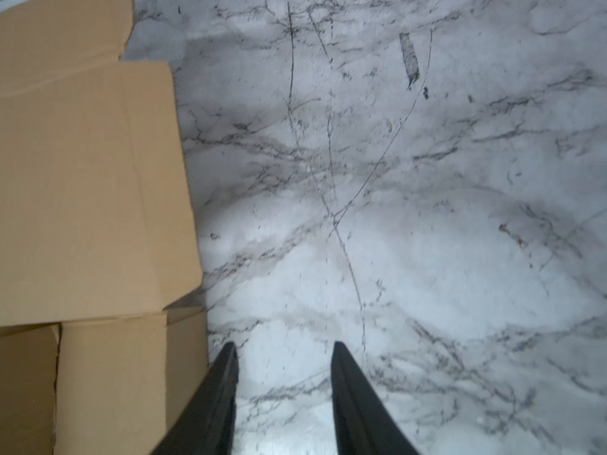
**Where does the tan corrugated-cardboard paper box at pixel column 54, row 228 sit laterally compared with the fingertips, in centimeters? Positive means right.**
-15.7

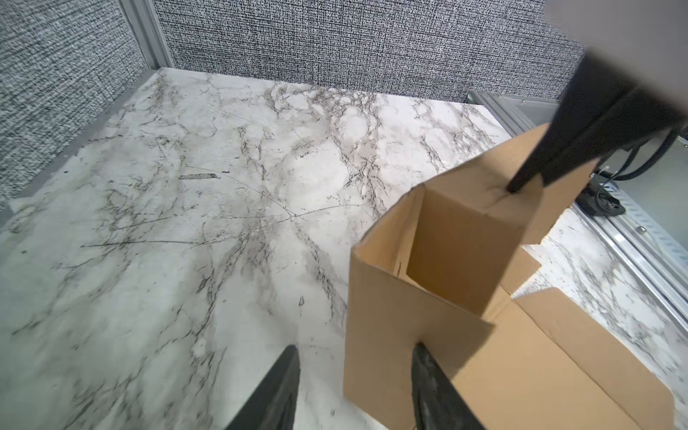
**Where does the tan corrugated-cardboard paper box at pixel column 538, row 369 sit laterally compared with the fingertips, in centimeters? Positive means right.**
16.7

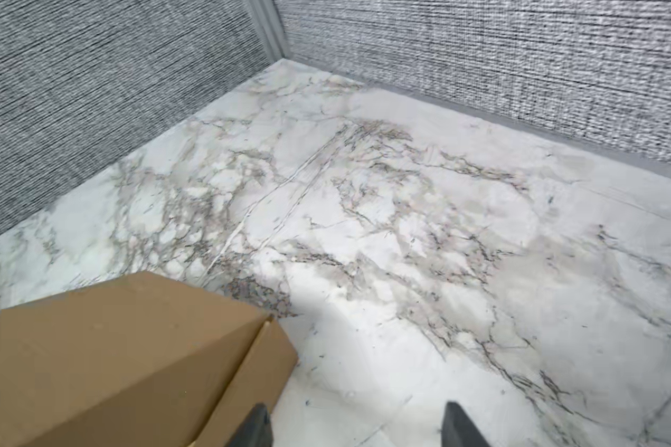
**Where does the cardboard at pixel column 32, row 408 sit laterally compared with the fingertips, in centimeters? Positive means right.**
-12.9

